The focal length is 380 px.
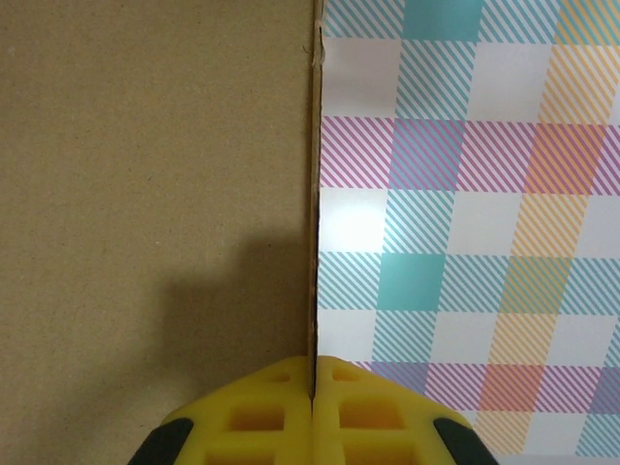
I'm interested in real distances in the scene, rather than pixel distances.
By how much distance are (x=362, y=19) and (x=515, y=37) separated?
7.07 inches

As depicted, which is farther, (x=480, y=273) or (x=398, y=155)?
(x=480, y=273)

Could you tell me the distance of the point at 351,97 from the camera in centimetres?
45.5

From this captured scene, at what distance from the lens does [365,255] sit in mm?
519

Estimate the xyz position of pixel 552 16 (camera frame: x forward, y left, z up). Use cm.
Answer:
(43.1, -28.2, 24.8)

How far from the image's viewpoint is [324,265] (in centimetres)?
52.3

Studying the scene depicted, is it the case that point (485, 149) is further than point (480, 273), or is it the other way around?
point (480, 273)

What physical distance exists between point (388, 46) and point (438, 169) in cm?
16.0

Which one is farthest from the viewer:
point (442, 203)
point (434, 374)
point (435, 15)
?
point (434, 374)

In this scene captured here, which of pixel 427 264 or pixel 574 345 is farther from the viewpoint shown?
pixel 574 345

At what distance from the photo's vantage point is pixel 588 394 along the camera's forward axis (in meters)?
0.594

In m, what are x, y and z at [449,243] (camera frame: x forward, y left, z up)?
(0.515, -0.195, -0.013)

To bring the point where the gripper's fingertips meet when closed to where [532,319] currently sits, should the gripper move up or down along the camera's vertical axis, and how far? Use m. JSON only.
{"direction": "down", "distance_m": 0.090}

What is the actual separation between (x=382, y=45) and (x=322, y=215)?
8.47 inches

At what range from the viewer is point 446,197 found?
495 mm

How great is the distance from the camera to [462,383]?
0.587 m

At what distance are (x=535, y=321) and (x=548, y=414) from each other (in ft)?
0.589

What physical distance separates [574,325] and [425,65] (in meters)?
0.434

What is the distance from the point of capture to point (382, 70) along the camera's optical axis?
0.446 meters

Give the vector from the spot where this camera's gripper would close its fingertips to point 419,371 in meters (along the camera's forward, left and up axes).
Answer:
(0.488, -0.174, -0.176)

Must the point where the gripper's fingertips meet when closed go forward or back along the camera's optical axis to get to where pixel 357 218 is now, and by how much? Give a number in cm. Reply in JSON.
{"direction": "forward", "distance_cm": 41.0}

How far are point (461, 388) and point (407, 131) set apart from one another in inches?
15.97

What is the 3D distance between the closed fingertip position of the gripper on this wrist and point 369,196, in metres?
0.417

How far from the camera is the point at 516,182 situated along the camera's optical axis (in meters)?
0.490

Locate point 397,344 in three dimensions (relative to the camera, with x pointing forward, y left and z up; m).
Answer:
(0.564, -0.137, -0.164)

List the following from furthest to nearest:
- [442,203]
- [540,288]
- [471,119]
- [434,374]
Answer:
[434,374] → [540,288] → [442,203] → [471,119]

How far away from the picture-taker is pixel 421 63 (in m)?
0.445
